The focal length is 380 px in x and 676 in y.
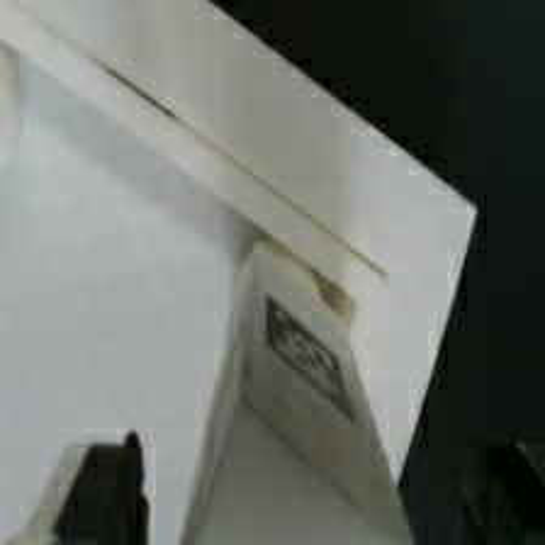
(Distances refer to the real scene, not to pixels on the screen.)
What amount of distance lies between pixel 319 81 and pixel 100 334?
9.7 cm

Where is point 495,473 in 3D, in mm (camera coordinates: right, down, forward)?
(43, 23, 75)

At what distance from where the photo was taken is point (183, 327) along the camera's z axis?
0.147 metres

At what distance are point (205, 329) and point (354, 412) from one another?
0.080 m

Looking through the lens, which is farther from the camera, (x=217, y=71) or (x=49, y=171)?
(x=49, y=171)

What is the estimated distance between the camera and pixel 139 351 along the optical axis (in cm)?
14.8

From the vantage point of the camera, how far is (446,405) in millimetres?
154

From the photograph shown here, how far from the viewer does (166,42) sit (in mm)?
108

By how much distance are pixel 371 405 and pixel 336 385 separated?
4.5cm

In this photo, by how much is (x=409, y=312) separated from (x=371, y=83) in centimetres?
4.8

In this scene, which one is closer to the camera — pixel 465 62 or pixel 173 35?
pixel 173 35

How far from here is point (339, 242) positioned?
117 mm

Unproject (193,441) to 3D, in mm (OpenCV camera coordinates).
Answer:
(-33, 39, 153)

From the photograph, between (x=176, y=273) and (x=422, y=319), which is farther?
(x=176, y=273)

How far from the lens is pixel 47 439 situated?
5.96 inches

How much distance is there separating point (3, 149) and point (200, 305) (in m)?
0.071

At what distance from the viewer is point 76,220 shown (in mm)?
140

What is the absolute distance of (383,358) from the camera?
12.2 cm

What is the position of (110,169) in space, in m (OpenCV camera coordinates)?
(-0.059, -0.020, 0.138)

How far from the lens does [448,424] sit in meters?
0.155

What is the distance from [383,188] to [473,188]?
4.9 centimetres
